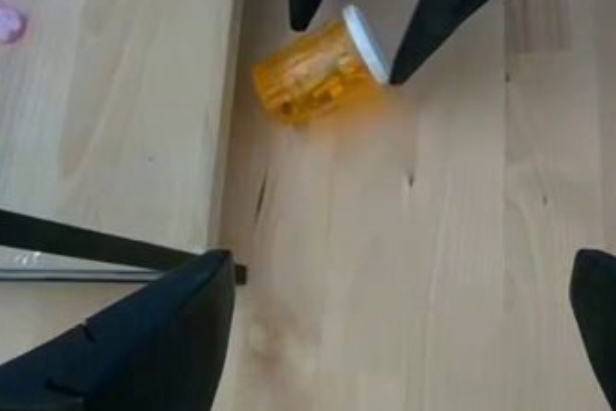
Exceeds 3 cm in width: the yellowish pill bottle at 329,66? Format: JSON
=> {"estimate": true}
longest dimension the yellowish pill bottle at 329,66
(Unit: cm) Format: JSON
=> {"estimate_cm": 7}
